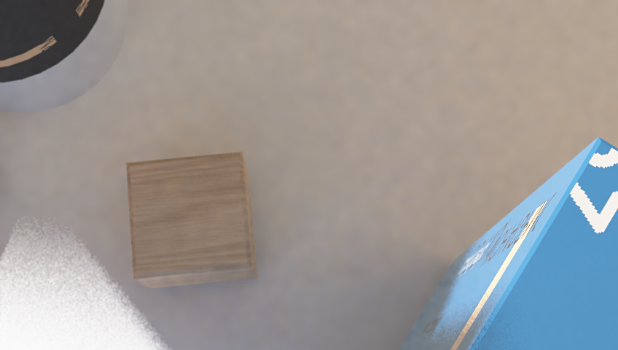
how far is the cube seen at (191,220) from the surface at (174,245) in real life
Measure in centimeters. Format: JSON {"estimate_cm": 1.0}
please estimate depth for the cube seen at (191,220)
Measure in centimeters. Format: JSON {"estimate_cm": 34.7}
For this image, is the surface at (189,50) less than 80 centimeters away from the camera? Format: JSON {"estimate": true}
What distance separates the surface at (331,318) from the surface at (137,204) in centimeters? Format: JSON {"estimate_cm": 8.5}
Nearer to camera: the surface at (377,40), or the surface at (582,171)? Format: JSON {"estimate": "surface at (582,171)"}
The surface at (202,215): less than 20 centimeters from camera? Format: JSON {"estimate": false}
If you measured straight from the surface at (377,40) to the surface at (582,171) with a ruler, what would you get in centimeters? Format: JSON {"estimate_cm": 22.0}
